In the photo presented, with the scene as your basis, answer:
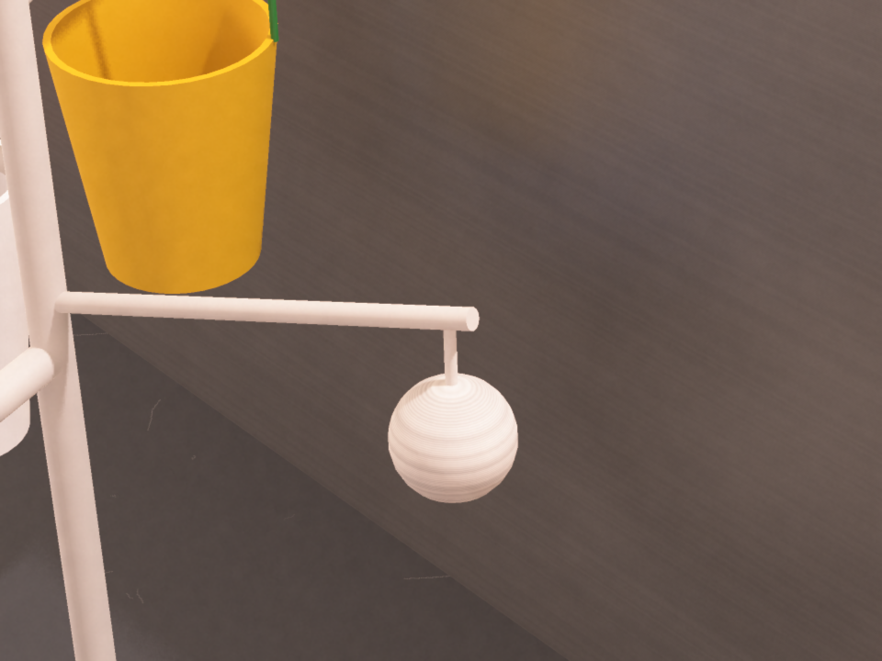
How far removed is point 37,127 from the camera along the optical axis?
80.5 centimetres

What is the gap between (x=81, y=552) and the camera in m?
0.895

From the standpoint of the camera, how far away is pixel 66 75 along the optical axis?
918 mm

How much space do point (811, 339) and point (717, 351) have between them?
5.1 centimetres

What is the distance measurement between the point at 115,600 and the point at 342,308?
0.371m

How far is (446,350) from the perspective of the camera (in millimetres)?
763

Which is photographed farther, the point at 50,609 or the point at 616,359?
the point at 50,609

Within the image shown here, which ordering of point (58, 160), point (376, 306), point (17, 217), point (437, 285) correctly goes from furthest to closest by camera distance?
point (58, 160), point (437, 285), point (17, 217), point (376, 306)

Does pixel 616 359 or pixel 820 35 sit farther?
pixel 616 359

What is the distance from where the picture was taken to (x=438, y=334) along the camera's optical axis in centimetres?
104.7

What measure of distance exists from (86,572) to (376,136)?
0.229 metres

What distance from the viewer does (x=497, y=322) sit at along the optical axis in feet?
3.313

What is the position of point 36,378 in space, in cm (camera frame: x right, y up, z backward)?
(-13.3, -1.6, -84.2)

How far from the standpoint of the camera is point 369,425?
1.119 metres

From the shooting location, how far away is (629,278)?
0.932 metres

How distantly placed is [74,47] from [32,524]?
0.915 feet

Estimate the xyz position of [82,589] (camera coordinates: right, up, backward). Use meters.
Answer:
(-0.127, -0.092, -0.904)
